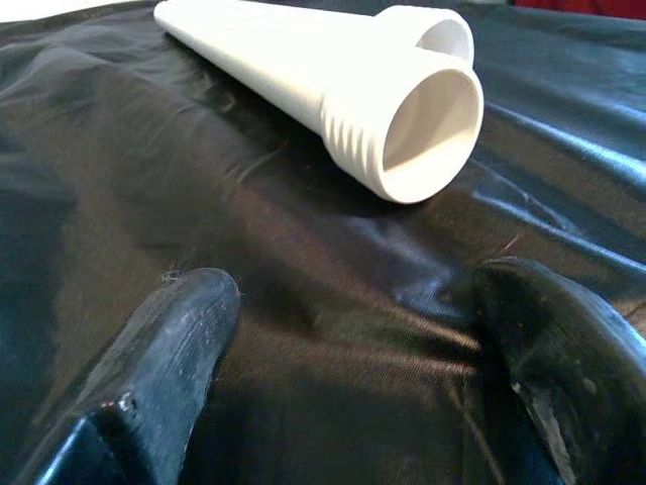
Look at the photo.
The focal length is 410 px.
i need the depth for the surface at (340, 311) 106 mm.
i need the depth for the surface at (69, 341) 108 mm.
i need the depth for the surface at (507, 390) 86 mm.
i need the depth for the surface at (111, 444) 57 mm.
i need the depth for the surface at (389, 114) 99 mm.
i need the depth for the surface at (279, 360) 100 mm.
